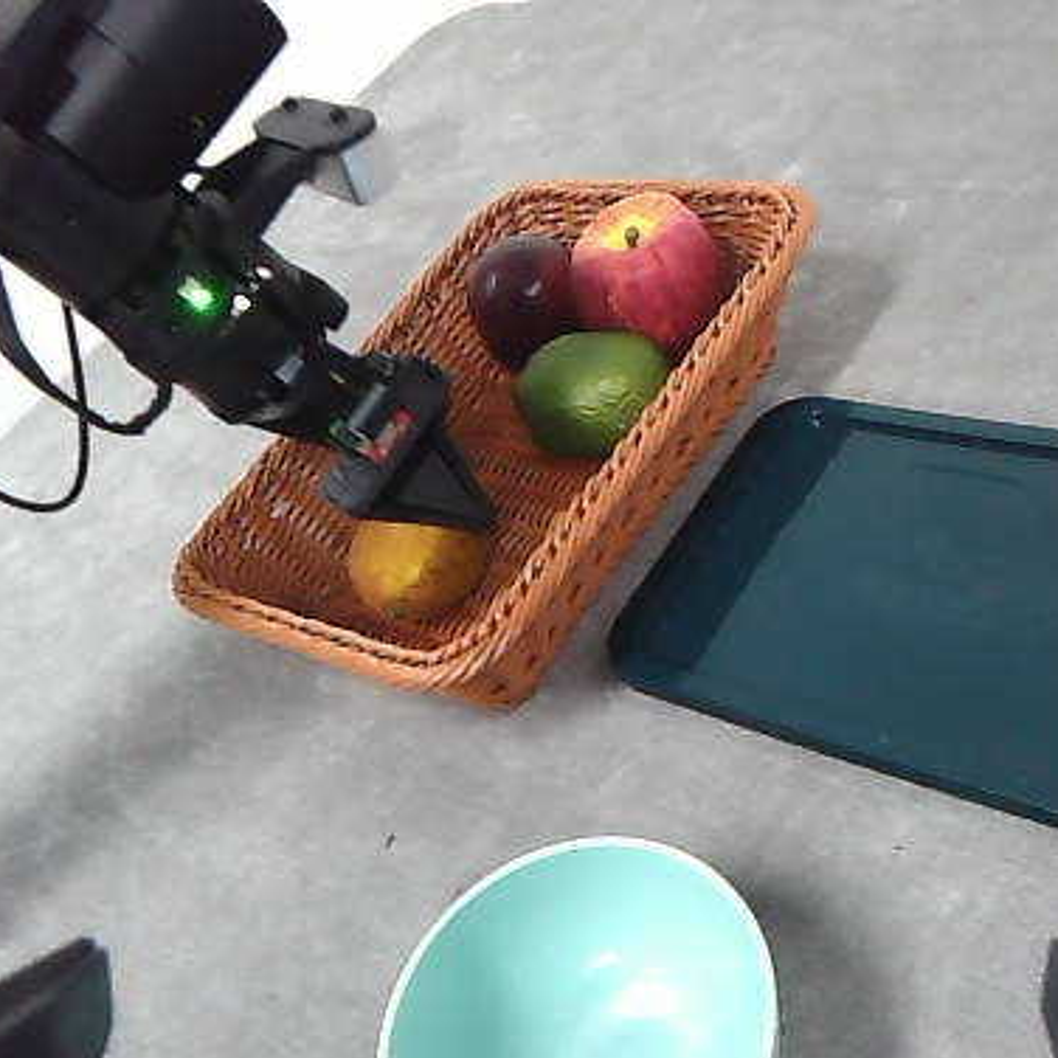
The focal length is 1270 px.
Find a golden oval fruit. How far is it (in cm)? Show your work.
Location: (417, 564)
Edges: (346, 568), (480, 579)
Size in pixels = √((480 - 346)² + (579 - 568)²) = 134 px
Real size ≈ 5.8 cm
Distance = focal length · real size / size in pixels = 1270 · 5.8 / 134 = 55.0 cm
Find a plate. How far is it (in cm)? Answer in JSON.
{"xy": [1034, 634], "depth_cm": 44.4}
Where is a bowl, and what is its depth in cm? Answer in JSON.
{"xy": [581, 1045], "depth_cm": 40.3}
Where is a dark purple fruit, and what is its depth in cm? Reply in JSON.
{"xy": [521, 291], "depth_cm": 58.9}
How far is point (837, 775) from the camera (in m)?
0.443
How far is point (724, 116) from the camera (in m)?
0.747
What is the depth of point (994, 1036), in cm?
36.9
